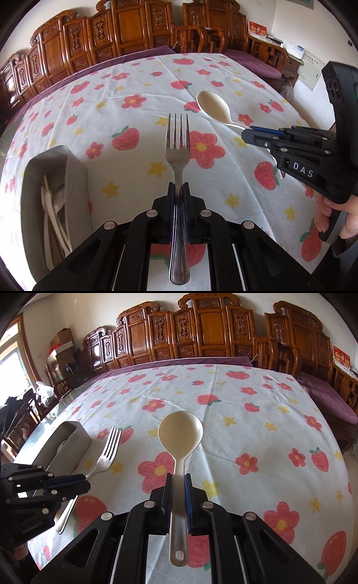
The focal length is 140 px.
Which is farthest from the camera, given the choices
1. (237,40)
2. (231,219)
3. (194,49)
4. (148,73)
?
(237,40)

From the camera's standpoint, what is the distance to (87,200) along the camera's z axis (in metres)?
0.156

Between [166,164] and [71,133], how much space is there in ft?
0.736

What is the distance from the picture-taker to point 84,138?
22.0 centimetres

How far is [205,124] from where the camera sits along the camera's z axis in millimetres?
240

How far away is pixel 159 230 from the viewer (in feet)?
0.233

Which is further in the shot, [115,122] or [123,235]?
[115,122]

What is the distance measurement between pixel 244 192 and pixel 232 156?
0.060m

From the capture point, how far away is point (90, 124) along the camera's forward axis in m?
0.241

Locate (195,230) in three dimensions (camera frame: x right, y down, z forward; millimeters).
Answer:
(9, 45, 70)

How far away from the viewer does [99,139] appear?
0.220 meters

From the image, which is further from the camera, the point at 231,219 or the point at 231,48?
the point at 231,48

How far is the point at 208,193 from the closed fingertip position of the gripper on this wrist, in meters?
0.061

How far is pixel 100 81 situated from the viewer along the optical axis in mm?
352

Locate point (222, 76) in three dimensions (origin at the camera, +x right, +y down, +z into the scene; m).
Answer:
(0.136, -0.235, 0.364)

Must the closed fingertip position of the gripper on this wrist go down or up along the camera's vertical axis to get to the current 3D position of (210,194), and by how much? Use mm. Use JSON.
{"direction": "down", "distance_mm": 21}

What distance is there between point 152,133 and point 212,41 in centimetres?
80.9

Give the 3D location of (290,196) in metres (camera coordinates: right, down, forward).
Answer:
(0.183, 0.073, 0.163)

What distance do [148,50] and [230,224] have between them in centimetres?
117.0

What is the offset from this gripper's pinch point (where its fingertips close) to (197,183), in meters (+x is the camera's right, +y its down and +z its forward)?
(0.025, 0.007, 0.050)

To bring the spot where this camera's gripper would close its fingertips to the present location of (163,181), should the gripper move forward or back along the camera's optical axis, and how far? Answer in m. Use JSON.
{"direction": "forward", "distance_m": 0.051}

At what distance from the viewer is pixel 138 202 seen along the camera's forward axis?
0.164 m

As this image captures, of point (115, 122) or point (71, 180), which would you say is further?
point (115, 122)

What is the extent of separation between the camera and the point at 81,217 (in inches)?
4.80

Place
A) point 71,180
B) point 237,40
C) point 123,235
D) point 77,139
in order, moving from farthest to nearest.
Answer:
point 237,40, point 77,139, point 71,180, point 123,235

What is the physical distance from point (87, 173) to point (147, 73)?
0.326 meters

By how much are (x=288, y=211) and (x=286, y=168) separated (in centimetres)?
12.9
